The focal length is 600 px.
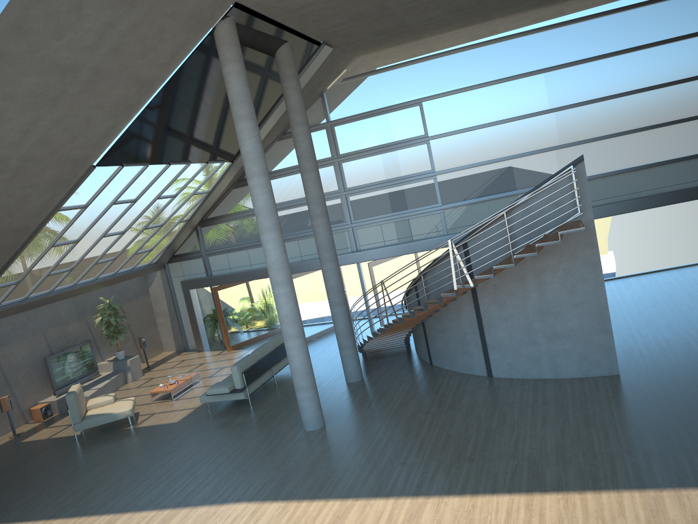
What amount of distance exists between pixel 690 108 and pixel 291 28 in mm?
9543

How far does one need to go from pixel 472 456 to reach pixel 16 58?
7.69m

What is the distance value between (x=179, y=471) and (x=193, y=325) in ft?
30.4

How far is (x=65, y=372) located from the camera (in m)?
15.6

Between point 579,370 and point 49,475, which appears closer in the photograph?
point 579,370

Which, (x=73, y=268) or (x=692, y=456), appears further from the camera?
(x=73, y=268)

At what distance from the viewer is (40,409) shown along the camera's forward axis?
1465cm

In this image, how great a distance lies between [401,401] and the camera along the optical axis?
10817 millimetres

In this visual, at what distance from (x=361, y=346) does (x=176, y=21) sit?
7136mm

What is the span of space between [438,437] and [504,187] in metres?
7.96

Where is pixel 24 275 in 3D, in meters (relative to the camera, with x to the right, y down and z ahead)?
(-6.79, 0.28, 12.67)

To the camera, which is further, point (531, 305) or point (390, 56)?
point (390, 56)

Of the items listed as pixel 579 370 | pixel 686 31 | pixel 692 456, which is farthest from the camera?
pixel 686 31

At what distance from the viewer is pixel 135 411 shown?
13816 millimetres

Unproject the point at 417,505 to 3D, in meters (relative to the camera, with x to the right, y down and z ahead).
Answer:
(0.82, 2.92, 7.26)

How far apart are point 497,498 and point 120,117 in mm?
8147

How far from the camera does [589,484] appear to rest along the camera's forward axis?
6.91 meters

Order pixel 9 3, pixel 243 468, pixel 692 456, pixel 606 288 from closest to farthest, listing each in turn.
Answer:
pixel 9 3, pixel 692 456, pixel 243 468, pixel 606 288

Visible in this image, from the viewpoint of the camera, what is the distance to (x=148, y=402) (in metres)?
14.3

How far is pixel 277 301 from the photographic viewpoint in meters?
10.1

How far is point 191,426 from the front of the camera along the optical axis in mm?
11900

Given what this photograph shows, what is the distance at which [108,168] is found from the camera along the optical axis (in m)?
11.2

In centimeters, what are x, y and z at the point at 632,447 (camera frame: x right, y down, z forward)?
(354, 231, 753)
